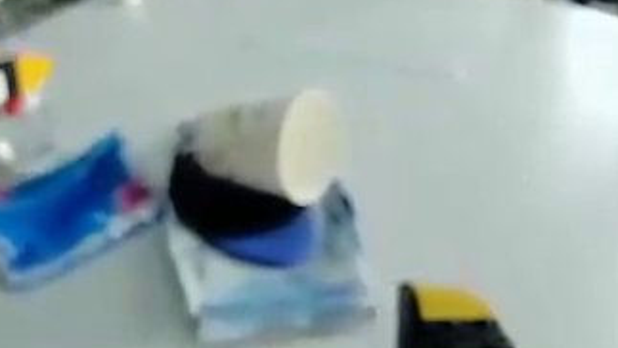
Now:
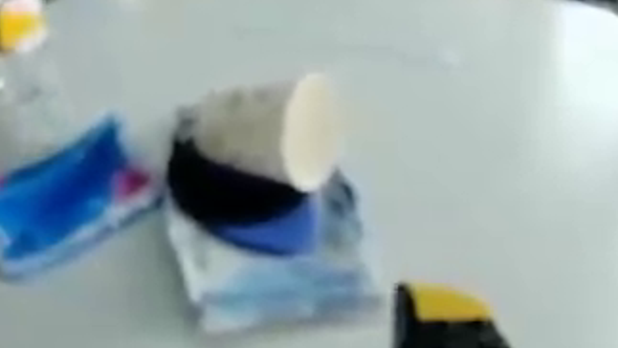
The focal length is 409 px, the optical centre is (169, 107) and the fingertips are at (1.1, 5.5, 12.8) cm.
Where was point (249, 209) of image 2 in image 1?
[247, 222]
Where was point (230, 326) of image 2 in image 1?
[227, 336]
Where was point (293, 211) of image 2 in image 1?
[291, 223]
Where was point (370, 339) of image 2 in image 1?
out of view
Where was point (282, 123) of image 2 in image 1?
[279, 140]
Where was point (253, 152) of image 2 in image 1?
[251, 167]
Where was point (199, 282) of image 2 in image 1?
[198, 293]
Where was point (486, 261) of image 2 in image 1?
[484, 270]
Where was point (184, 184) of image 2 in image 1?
[184, 198]
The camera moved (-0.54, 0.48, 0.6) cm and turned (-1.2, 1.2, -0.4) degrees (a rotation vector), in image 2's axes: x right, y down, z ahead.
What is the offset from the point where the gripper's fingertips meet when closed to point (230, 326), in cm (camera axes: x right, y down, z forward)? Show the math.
In image 1: (227, 336)
Lens distortion: significant, but it mostly cancels in the depth
With the camera's turn undone = (227, 336) rotated by (1.2, -1.2, 0.4) degrees = (216, 325)
Parallax in x = 216 - 230 = -14 px
Pixels from centre = 216 - 169 = 47 px
Depth = (focal length * move right - pixels from centre * move ahead) / parallax = (409 * (-0.54) - 47 * 0.6) / (-14) = (-220.86 - 28.2) / (-14) = -249.06 / (-14) = 17.8 cm
Right of the camera: about 3.0 cm
Down from the camera: about 10.7 cm
Offset = (right, down, depth) - fingertips = (3.0, 10.7, 17.8) - (1.1, 5.5, 12.8) = (1.9, 5.2, 5.0) cm
Is that point where the fingertips would close? no
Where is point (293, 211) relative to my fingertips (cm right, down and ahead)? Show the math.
In image 1: (291, 223)
Lens distortion: too large to triangulate
Depth: about 24.6 cm
Right of the camera: about 7.9 cm
Down from the camera: about 6.6 cm
Offset = (right, down, depth) - fingertips = (7.9, 6.6, 24.6) - (1.1, 5.5, 12.8) = (6.8, 1.1, 11.8) cm
Is that point where the fingertips would close? no
